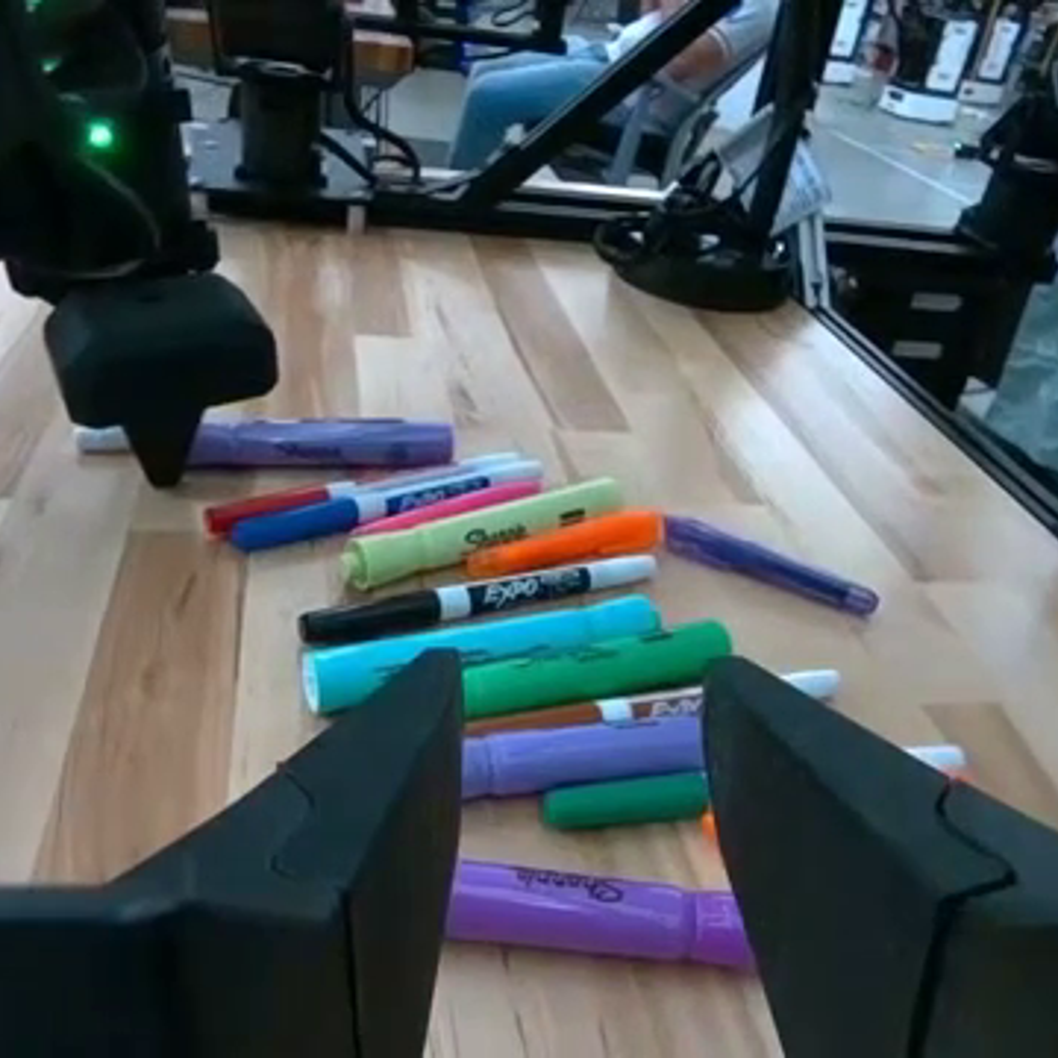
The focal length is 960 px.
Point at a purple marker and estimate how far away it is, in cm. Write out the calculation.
Position in the image: (518, 906)
Edges: (598, 954), (605, 881)
Size in pixels = √((605 - 598)² + (954 - 881)²) = 73 px
Real size ≈ 1.7 cm
Depth = focal length · real size / size in pixels = 960 · 1.7 / 73 = 22.4 cm
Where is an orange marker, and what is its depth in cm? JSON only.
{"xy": [615, 533], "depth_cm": 38.2}
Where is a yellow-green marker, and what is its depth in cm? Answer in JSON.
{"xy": [386, 556], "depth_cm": 34.4}
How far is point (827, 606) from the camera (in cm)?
37.5
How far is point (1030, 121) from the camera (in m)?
0.785
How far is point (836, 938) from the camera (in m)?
0.075
